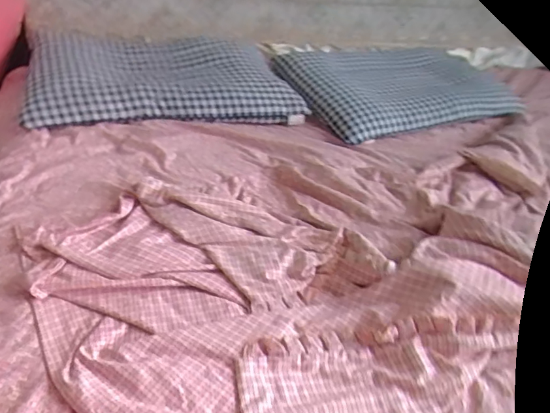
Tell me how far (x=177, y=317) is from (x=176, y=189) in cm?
28.1

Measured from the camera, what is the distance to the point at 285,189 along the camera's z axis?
97.5 cm

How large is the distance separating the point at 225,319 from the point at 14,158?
1.935 ft

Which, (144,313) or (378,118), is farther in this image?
(378,118)

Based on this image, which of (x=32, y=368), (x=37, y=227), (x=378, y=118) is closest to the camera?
(x=32, y=368)

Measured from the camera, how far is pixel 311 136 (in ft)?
3.92

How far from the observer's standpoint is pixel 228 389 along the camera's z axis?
0.54 metres

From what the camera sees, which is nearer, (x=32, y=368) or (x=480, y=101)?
(x=32, y=368)

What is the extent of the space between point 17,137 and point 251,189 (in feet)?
1.75

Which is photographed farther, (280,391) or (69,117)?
(69,117)

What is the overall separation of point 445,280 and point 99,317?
0.49m

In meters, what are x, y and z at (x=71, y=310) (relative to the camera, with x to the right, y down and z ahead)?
(-0.282, 0.144, 0.627)

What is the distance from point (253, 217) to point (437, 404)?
1.395 ft

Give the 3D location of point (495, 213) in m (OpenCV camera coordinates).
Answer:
(0.399, 0.012, 0.819)

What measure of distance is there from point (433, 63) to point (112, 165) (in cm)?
109.7

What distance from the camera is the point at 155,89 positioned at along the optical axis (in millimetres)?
1155

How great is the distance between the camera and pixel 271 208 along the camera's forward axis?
35.52 inches

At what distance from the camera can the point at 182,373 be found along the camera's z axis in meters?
0.55

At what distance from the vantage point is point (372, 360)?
60.7 centimetres

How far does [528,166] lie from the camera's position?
3.415 ft

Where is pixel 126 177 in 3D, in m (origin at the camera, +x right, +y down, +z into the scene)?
(-0.306, -0.060, 0.930)

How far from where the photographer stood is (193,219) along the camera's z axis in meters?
0.80

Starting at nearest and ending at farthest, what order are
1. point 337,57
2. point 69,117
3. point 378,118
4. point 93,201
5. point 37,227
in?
point 37,227, point 93,201, point 69,117, point 378,118, point 337,57
